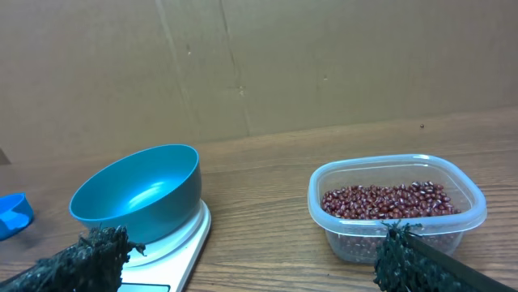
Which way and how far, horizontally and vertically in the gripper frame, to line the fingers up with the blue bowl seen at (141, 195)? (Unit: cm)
18.1 to the left, 16.9 down
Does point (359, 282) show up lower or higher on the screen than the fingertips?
lower
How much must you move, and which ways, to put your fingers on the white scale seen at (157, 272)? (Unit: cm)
11.5 to the left, 18.6 down, 14.0 forward
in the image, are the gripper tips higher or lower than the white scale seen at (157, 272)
higher
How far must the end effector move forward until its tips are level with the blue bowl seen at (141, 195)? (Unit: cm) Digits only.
26.5
